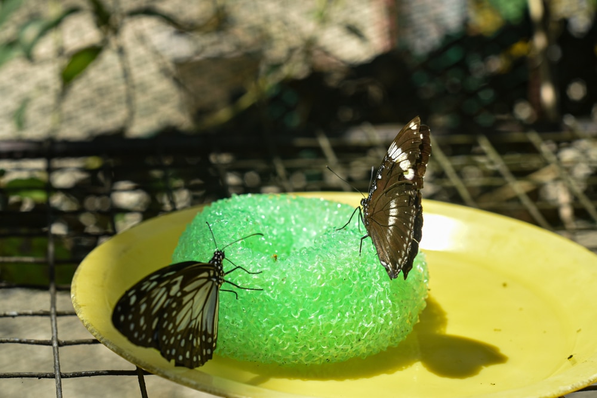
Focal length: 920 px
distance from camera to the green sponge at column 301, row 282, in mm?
379 mm
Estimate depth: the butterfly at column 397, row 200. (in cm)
39.8 cm
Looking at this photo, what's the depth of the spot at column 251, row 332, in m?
0.376 m
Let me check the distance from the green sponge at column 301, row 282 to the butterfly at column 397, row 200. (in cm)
5.7 cm
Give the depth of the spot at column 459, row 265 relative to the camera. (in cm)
46.4 cm
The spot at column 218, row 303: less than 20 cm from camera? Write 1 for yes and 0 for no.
0
